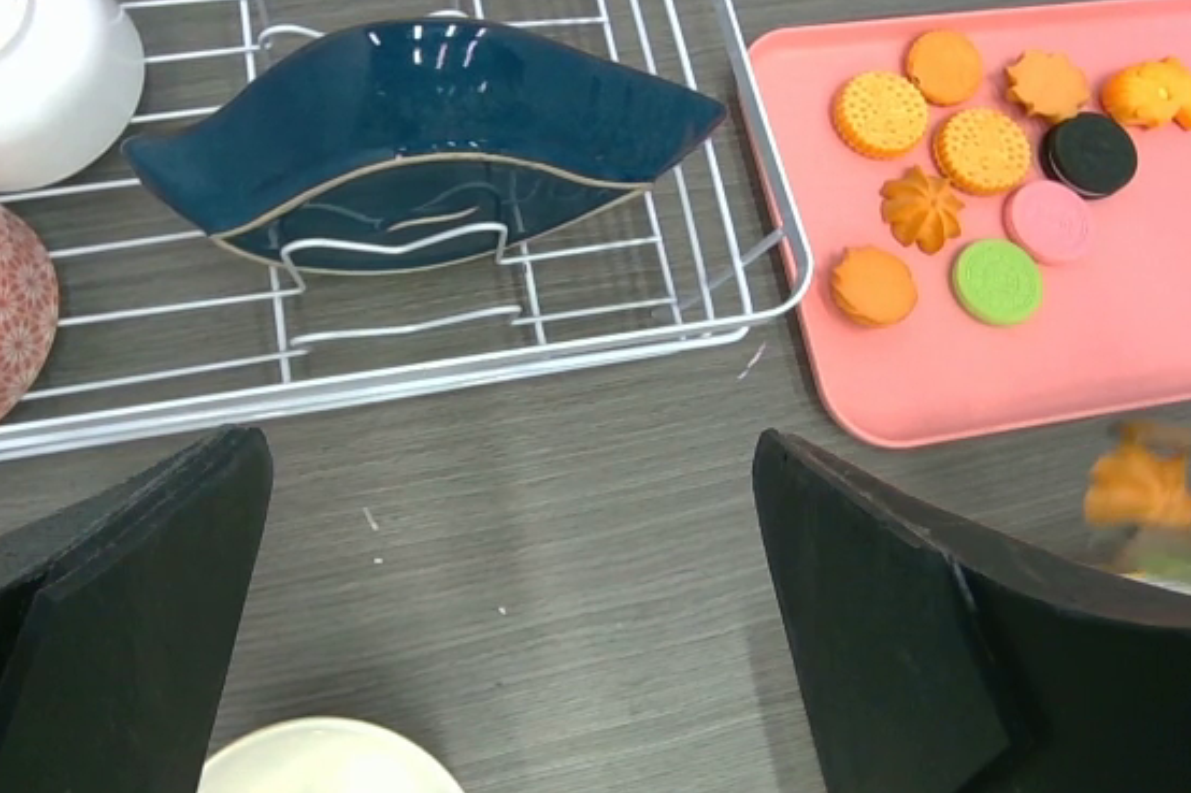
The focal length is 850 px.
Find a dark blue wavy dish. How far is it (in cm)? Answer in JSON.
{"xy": [405, 132], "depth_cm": 25.9}
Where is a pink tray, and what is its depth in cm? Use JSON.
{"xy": [1121, 332], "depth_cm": 41.2}
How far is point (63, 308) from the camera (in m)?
0.36
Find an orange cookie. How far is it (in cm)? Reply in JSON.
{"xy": [878, 106], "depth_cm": 42.3}
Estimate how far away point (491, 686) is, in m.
0.34
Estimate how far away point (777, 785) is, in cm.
33.9
